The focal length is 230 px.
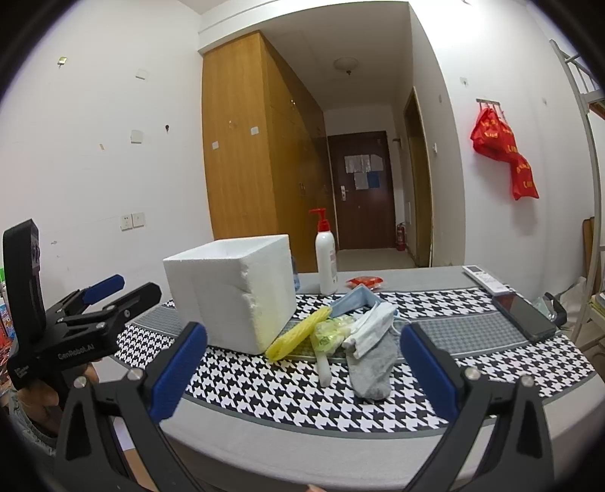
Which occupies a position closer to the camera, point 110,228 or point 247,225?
point 110,228

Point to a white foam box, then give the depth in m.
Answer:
(231, 291), 0.317 m

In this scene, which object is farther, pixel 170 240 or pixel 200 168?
pixel 200 168

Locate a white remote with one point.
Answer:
(486, 279)

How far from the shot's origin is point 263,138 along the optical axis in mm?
1467

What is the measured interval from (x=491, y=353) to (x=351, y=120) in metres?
4.106

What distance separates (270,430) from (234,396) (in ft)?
0.245

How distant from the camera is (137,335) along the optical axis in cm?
40.0

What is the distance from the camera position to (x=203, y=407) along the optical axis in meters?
0.226

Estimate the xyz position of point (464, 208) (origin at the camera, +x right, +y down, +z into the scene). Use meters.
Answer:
(0.985, -0.298, 1.143)

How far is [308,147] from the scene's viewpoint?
246.5 centimetres

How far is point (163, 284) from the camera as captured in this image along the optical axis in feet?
4.185

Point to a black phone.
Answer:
[524,311]

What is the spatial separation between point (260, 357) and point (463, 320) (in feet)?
1.162

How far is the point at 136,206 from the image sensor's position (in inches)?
42.24

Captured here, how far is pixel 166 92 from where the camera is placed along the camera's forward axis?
1.128 meters

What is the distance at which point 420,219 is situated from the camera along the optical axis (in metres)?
2.582

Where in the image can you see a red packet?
(365, 281)

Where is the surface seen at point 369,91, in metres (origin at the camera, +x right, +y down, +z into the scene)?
(0.982, -2.454, 2.676)

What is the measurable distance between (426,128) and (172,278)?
2.191 meters

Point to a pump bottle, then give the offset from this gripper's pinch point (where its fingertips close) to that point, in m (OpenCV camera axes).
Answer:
(326, 261), offset (0.051, -0.028, 0.385)
